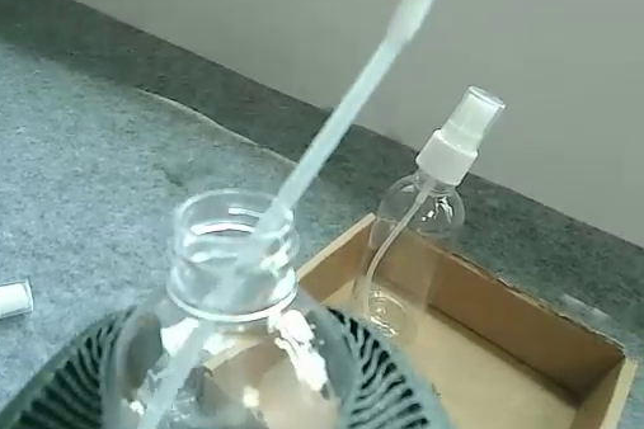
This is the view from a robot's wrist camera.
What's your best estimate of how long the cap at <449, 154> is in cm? 4.3 cm
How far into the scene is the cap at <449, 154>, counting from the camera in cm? 25.9 cm
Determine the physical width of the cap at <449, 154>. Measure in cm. 1.8 cm
